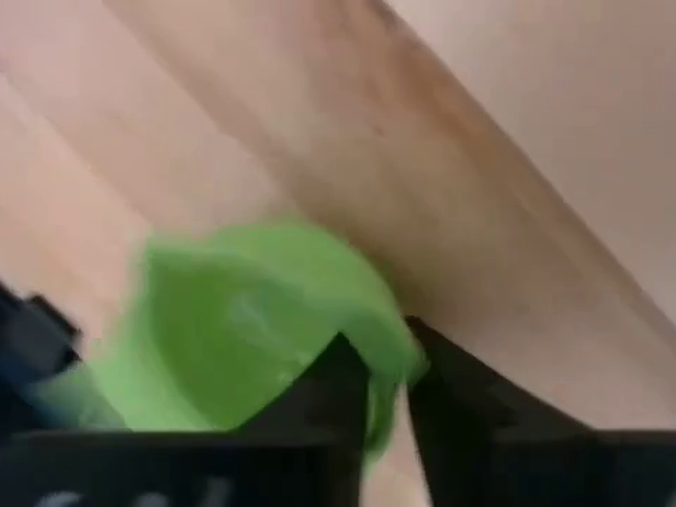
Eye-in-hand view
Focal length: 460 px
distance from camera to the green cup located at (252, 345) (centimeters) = 11
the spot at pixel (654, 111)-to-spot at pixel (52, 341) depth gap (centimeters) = 12
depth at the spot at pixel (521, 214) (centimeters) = 9
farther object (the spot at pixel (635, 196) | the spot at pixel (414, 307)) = spot at pixel (414, 307)
